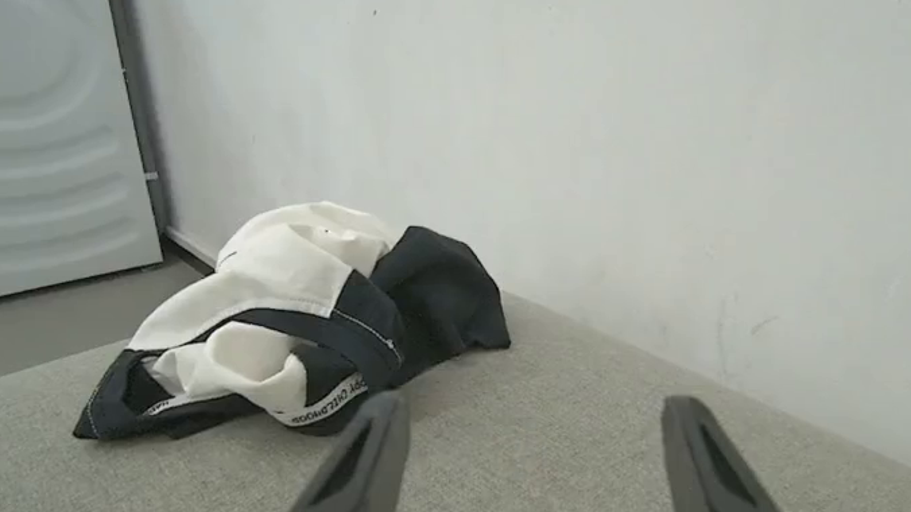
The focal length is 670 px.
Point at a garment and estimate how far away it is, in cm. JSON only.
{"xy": [334, 309], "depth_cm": 34.4}
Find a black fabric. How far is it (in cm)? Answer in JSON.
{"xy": [418, 286], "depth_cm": 40.9}
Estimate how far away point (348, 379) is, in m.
0.331
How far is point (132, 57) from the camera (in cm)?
140.1
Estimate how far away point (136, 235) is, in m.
1.459
